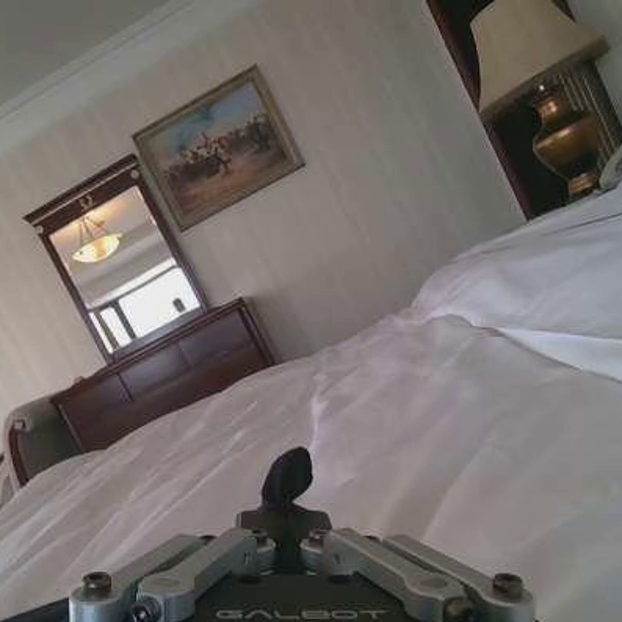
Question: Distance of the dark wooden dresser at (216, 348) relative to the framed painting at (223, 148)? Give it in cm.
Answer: 115.2 cm

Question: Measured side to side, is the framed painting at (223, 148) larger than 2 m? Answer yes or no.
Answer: No

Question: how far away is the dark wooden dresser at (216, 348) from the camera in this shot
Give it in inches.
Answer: 120.7 in

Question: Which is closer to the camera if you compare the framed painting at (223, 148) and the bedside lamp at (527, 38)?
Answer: The bedside lamp

